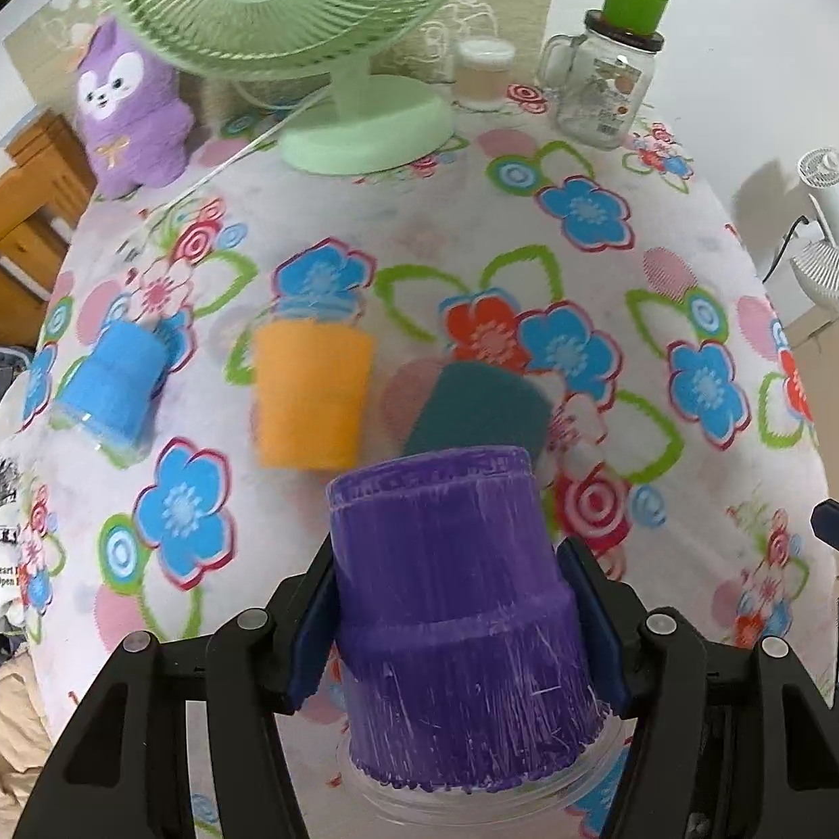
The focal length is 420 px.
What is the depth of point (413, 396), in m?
0.252
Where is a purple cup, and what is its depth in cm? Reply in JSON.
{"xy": [462, 648], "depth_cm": 7.1}
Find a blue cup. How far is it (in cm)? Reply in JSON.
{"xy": [105, 397], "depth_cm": 18.5}
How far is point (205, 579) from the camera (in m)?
0.216
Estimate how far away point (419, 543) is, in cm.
7.9
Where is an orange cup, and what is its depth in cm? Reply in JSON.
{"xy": [312, 367], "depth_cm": 18.9}
